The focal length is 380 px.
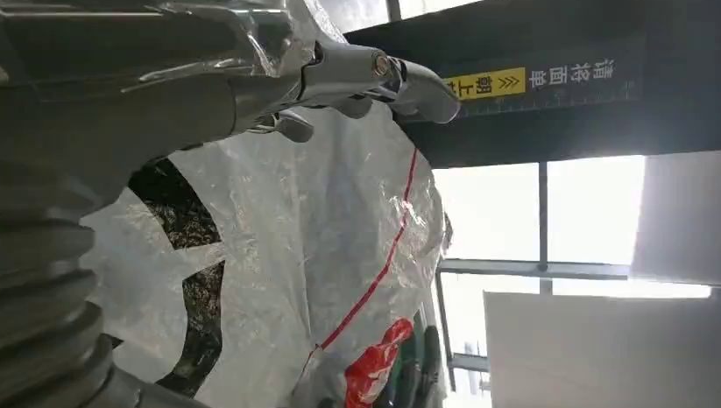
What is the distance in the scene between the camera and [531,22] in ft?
0.809

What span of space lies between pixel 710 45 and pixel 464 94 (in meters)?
0.142

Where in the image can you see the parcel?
(319, 248)

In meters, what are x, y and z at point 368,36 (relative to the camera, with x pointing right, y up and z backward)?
(0.006, 0.123, -0.279)

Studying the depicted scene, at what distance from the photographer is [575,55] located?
0.247 metres

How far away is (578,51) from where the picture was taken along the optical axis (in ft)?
0.807

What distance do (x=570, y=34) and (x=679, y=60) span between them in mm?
65

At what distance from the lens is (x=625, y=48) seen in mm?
238

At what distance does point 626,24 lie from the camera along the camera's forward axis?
0.233m

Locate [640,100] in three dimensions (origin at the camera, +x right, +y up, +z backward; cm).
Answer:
(18.2, 6.8, -24.7)

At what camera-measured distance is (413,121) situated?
0.294 m

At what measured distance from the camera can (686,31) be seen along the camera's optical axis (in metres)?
0.227

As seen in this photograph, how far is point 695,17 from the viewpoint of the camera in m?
0.224
